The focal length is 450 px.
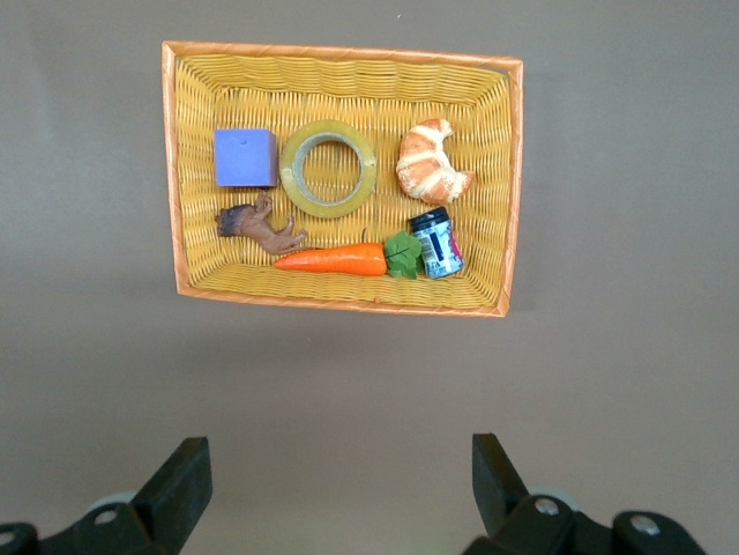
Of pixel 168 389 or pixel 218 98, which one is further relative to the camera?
pixel 168 389

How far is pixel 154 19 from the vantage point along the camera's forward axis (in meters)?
0.537

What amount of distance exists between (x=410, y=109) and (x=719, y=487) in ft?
2.143

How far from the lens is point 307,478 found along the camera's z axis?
2.042 feet

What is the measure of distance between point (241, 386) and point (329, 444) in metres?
0.144

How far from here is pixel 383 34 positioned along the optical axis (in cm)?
53.1

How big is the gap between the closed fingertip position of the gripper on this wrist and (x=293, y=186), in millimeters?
401

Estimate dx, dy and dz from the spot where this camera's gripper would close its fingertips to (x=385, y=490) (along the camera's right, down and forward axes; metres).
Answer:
(0.029, 0.236, 0.458)

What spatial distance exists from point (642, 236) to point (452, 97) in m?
0.294

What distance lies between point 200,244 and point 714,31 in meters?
0.654

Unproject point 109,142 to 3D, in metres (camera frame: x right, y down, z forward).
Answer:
(-0.334, -0.173, 0.562)

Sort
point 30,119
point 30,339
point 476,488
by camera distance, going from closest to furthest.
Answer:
point 476,488 → point 30,119 → point 30,339

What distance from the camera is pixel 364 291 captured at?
1.756 ft

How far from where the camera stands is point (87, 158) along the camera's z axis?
0.566m

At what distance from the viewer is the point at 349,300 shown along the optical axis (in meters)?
0.523

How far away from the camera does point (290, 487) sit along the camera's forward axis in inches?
24.63

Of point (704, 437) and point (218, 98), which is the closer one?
point (218, 98)

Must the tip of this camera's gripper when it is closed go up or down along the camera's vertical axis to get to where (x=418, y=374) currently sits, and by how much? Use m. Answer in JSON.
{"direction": "down", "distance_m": 0.066}

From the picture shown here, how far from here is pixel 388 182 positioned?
555 millimetres

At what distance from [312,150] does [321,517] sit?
50.4 centimetres

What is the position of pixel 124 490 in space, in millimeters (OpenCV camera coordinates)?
(-356, 303, 635)

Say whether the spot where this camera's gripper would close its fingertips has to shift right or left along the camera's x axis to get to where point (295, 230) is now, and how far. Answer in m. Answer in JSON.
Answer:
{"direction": "left", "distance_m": 0.087}

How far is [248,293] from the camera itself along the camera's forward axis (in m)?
0.524

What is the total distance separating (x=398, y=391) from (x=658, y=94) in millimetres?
486

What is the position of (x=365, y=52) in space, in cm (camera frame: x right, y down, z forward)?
(-0.7, -24.0, 47.1)

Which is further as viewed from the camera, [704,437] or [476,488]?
[704,437]

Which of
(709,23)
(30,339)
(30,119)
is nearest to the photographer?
(709,23)
